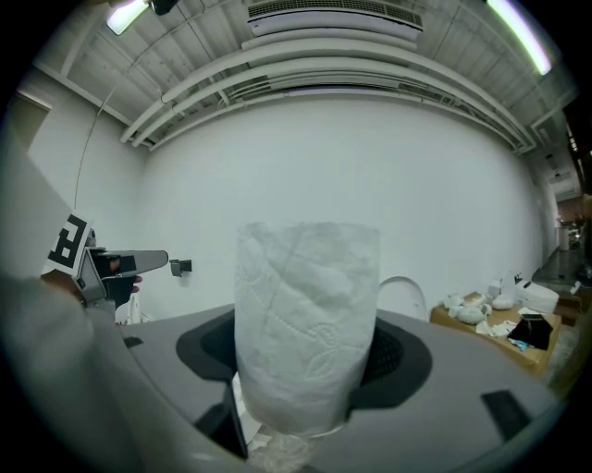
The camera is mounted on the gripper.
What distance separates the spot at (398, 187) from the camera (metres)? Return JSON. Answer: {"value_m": 0.809}
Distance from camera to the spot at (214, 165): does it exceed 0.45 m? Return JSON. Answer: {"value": true}
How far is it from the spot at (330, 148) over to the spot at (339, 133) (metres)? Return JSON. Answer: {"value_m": 0.170}
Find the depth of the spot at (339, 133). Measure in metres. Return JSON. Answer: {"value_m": 0.909}
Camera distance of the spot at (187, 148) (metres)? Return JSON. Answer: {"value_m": 1.147}
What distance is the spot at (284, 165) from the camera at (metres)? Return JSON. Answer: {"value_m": 0.943}
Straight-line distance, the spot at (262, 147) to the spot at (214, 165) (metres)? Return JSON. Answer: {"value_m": 0.464}
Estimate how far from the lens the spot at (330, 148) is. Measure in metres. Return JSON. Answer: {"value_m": 0.907}
